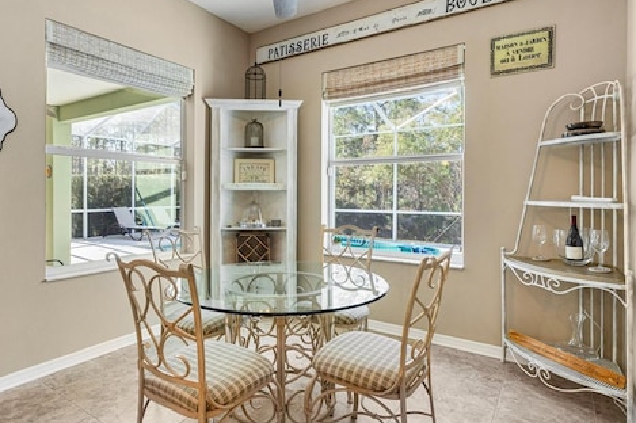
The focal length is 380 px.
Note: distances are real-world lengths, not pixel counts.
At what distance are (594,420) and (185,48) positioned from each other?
12.6 feet

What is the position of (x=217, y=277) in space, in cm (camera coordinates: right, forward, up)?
(-61, 225, -39)

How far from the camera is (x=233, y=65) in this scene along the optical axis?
12.5ft

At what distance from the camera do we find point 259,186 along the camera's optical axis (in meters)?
3.58

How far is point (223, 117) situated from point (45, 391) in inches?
97.6

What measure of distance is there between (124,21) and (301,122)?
5.72ft

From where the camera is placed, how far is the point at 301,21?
364cm

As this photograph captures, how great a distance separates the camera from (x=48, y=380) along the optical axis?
7.65 ft

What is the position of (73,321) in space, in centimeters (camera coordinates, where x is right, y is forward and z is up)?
(-172, 257, -77)

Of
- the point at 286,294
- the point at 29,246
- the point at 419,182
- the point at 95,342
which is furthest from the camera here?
the point at 419,182

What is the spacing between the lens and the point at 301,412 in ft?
6.84

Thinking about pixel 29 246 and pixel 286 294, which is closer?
pixel 286 294

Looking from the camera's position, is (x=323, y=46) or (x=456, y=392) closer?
(x=456, y=392)

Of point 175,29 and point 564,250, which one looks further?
point 175,29

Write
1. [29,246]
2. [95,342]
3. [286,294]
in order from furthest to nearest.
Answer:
[95,342], [29,246], [286,294]

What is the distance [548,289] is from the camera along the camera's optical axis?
2.60 metres

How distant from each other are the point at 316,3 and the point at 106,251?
9.16ft

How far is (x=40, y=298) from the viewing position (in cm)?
237

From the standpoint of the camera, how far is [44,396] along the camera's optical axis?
2148 millimetres

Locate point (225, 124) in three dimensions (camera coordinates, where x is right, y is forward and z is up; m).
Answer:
(-0.90, 3.57, 0.85)

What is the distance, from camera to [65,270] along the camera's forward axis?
2574 mm

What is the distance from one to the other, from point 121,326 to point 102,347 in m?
0.20

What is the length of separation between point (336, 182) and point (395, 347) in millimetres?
2070
